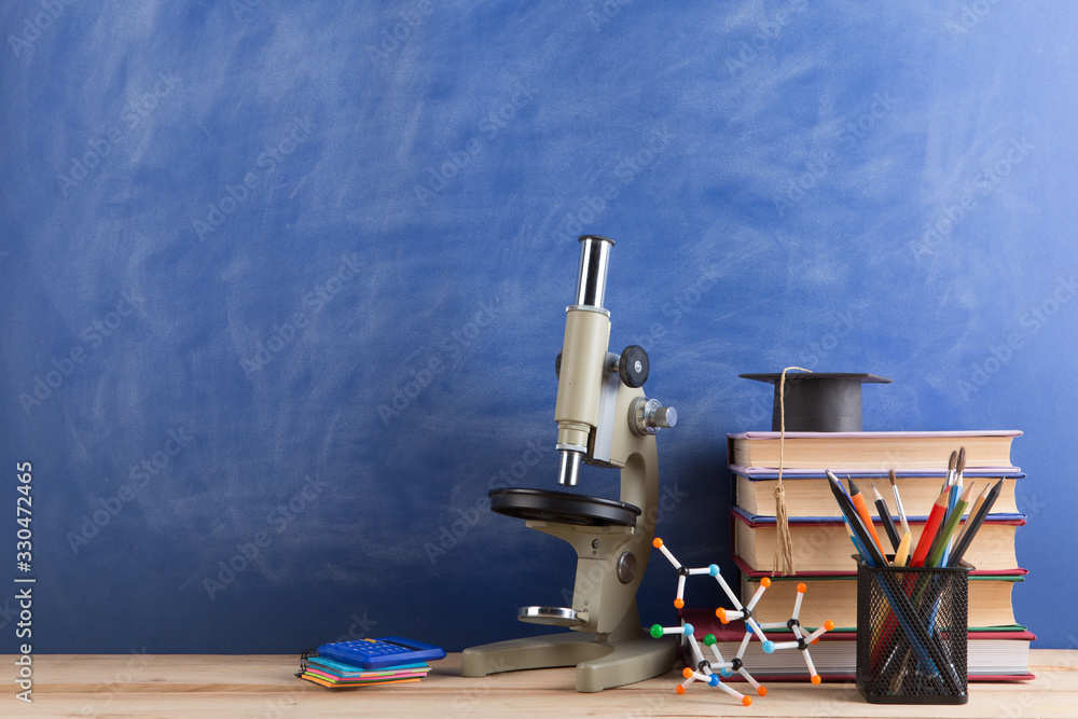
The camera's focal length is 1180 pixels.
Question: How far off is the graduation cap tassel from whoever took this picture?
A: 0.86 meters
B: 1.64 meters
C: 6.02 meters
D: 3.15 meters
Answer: A: 0.86 meters

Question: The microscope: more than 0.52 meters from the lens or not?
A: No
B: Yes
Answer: B: Yes

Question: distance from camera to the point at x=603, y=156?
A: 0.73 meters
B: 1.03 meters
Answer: B: 1.03 meters

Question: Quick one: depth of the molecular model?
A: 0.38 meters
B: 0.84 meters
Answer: B: 0.84 meters

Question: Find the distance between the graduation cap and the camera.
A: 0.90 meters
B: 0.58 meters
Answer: A: 0.90 meters

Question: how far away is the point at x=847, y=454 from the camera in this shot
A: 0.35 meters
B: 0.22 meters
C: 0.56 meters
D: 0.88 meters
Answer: D: 0.88 meters

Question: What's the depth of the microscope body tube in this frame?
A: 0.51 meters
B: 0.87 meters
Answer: B: 0.87 meters

